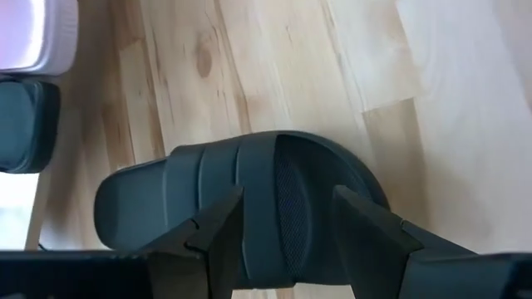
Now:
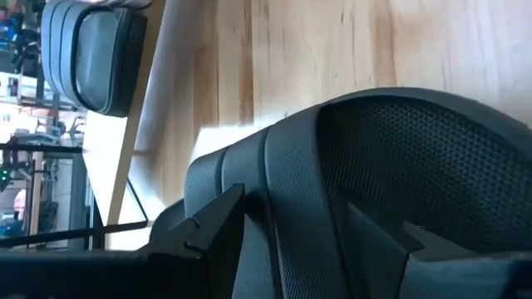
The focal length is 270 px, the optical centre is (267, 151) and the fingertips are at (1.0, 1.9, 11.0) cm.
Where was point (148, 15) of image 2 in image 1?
[58, 84]
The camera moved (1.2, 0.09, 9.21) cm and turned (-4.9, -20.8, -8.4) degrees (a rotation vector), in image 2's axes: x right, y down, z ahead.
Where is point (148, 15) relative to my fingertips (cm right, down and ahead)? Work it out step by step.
In image 1: (58, 84)
Lens distortion: small
With the camera's turn undone = (58, 84) rotated by (4.9, 20.8, 8.4) degrees = (192, 53)
Shift in x = 192 - 148 = 44 px
Pixels from centre = 192 - 267 = -75 px
Depth = (focal length * move right - pixels from centre * move ahead) / shift = (270 * 1.2 - (-75) * 9.21) / 44 = (324 - (-690.75)) / 44 = 1014.75 / 44 = 23.1 cm
Right of the camera ~ -10.4 cm
Down from the camera ~ -11.8 cm
Offset = (right, down, depth) - fingertips = (-10.4, -11.8, 23.1) - (1.0, 1.9, 11.0) = (-11.4, -13.7, 12.1) cm
Between the fingers? no
